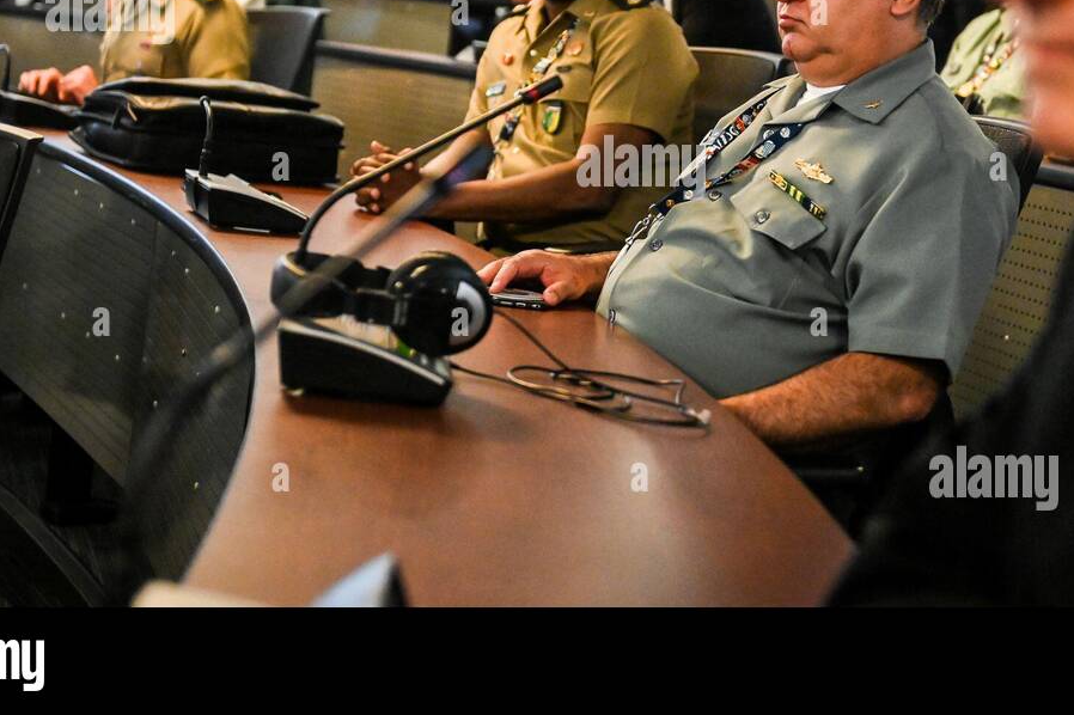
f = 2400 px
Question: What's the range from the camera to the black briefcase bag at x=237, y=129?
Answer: 3.65 m

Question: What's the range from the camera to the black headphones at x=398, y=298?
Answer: 2.37 m

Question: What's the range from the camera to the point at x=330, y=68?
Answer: 4.57 m

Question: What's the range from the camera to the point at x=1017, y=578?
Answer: 1.71 m

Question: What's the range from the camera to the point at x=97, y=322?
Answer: 3.45 m

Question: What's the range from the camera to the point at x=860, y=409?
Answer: 2.74 m

